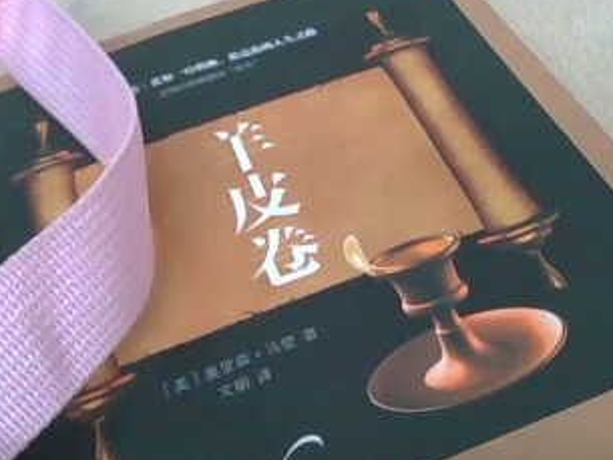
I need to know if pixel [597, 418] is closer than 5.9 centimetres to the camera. No
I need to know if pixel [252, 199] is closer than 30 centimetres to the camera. Yes
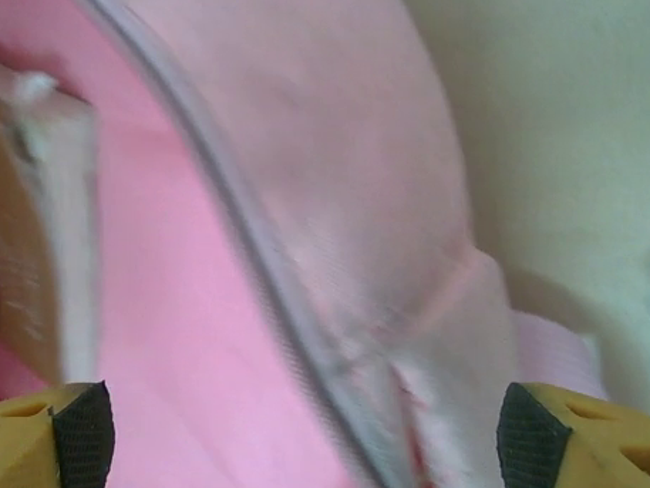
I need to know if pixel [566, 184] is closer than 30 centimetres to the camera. Yes
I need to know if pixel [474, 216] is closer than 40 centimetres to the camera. Yes
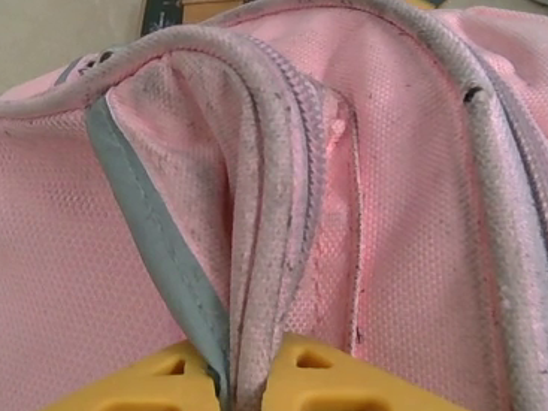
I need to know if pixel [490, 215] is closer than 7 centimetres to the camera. No
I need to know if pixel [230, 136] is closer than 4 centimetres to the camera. No
